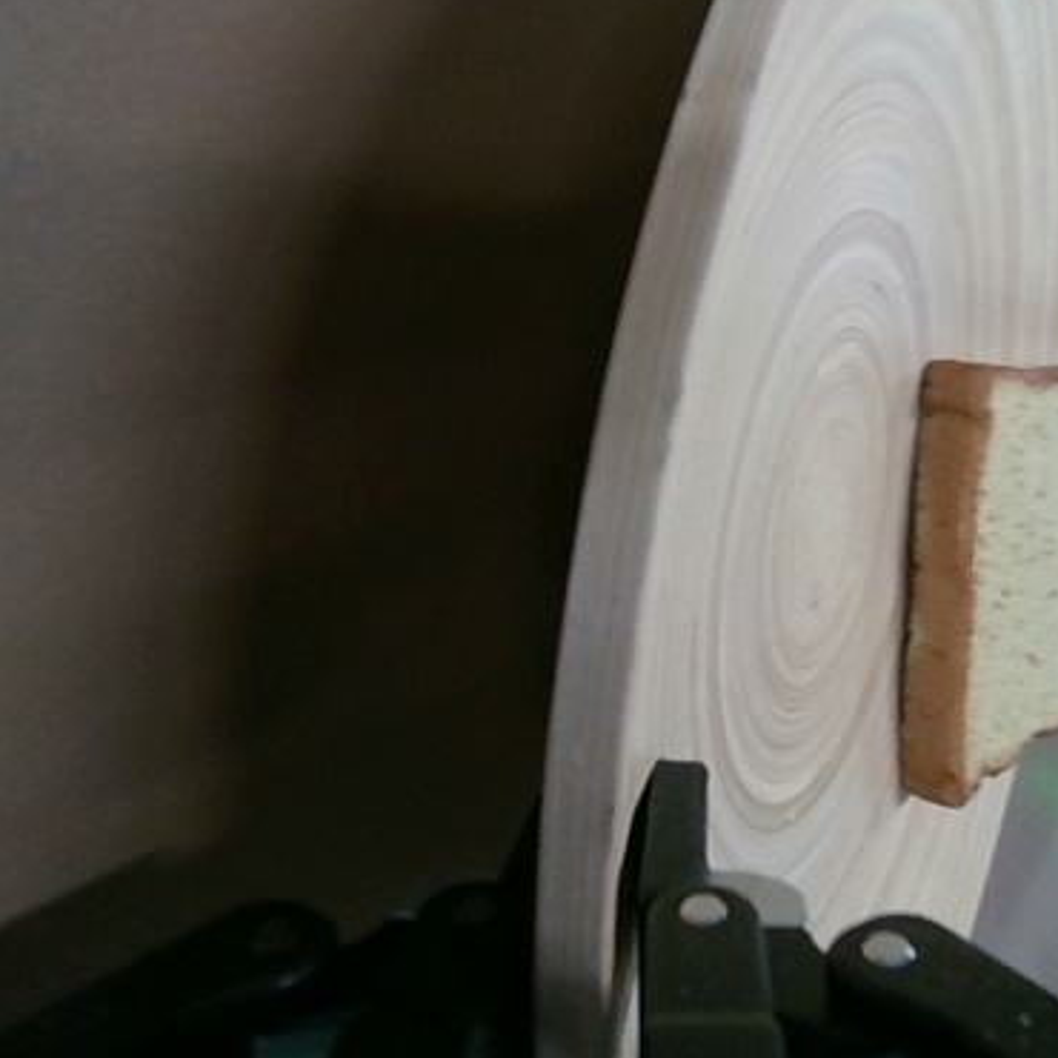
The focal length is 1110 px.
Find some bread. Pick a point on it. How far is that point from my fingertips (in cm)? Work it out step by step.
Where the fingertips would meet: at (619, 826), depth ≈ 16.4 cm
Bread: at (1045, 467), depth ≈ 29.8 cm
Forward = object depth − fingertip depth = 29.8 − 16.4 = 13.4 cm
Right of the fingertips ≈ 10.6 cm
Down from the fingertips ≈ -4.6 cm
Total distance = √(forward² + right² + down²) = √(13.4² + 10.6² + (-4.6)²) = 17.7 cm
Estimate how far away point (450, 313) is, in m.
0.16
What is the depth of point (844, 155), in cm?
21.4
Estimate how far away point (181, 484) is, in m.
0.12
